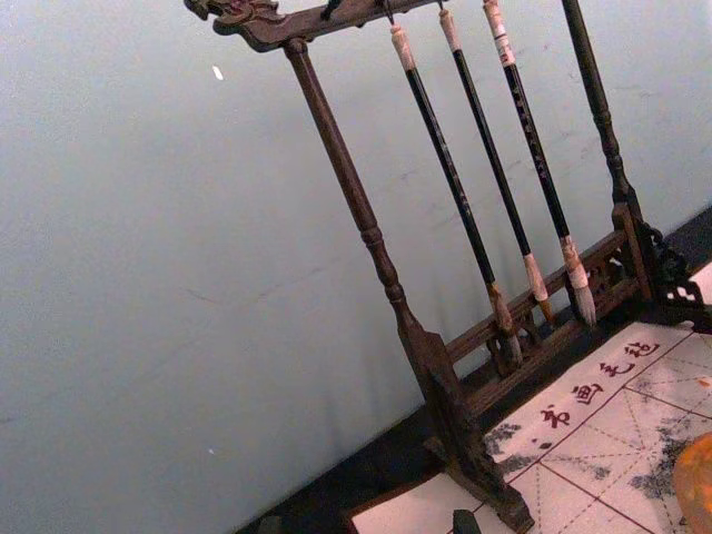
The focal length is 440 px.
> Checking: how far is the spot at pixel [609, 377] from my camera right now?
277 millimeters
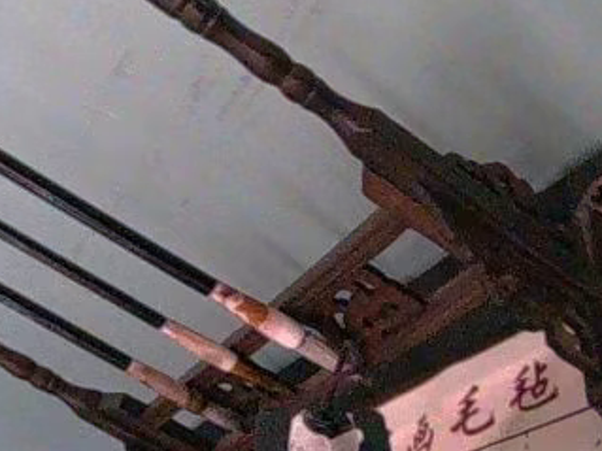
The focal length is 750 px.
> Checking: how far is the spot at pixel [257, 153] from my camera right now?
428 millimeters
